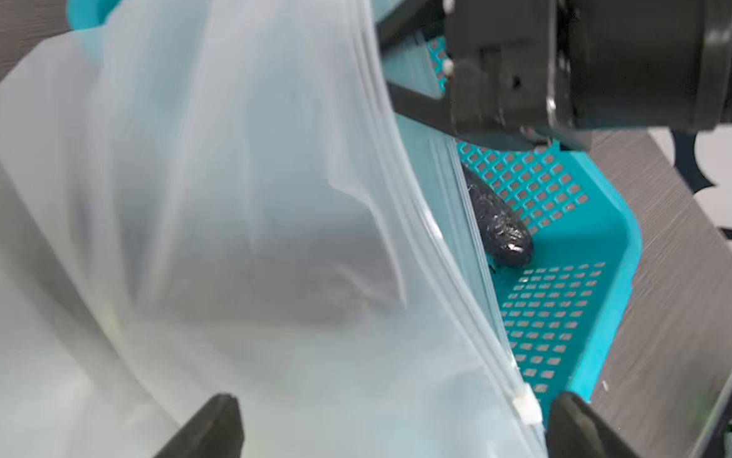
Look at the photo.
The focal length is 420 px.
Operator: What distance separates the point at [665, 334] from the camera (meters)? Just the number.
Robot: 0.457
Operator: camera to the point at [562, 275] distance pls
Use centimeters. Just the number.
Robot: 34.8
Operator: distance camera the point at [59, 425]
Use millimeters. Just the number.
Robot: 241
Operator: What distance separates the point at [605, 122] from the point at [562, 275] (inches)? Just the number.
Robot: 9.7
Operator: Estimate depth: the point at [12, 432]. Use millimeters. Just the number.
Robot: 233
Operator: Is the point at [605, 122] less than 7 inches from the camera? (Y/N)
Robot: Y
